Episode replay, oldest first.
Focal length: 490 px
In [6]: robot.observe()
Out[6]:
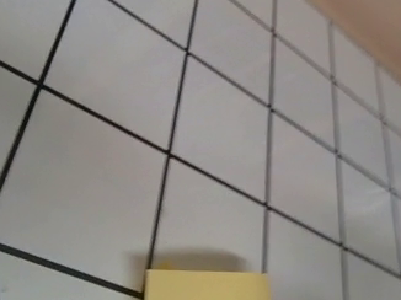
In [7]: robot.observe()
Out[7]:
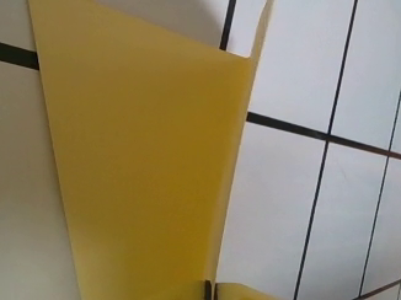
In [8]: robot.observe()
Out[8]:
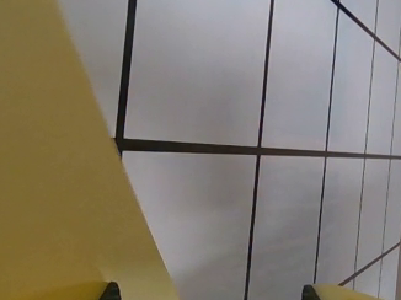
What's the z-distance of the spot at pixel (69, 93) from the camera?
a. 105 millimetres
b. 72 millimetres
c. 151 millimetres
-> a
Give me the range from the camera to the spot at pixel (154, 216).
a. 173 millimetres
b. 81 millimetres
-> a
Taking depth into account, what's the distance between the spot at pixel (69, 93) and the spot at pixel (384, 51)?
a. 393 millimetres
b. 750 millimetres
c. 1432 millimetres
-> a
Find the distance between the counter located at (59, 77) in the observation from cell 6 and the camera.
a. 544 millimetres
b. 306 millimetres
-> b
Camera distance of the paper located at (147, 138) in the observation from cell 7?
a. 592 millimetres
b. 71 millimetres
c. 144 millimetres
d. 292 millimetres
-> c
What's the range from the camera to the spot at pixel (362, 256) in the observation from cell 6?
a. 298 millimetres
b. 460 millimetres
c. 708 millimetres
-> b
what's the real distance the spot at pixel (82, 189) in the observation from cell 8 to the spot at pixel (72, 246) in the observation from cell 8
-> 13 millimetres.
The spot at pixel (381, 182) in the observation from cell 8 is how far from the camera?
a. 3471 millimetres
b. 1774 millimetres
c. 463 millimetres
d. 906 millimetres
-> c
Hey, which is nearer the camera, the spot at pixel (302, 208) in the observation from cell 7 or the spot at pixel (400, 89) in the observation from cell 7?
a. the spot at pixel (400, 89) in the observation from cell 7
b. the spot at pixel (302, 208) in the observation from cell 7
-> b
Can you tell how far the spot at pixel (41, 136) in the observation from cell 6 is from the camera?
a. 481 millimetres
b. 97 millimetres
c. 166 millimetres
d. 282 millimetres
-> d
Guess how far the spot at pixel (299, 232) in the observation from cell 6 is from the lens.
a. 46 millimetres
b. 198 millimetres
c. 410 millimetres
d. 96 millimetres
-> c
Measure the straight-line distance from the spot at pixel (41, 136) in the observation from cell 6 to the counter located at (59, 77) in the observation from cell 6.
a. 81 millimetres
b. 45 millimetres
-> b
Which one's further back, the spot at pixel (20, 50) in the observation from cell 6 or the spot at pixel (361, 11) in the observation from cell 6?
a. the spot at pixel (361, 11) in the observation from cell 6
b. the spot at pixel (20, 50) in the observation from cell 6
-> a
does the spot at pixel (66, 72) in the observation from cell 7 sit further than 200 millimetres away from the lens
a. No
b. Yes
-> a
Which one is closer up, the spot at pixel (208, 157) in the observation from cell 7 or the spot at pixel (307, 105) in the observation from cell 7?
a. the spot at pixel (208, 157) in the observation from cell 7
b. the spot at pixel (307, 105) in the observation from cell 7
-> a
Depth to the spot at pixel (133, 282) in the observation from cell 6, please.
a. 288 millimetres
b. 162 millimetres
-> a
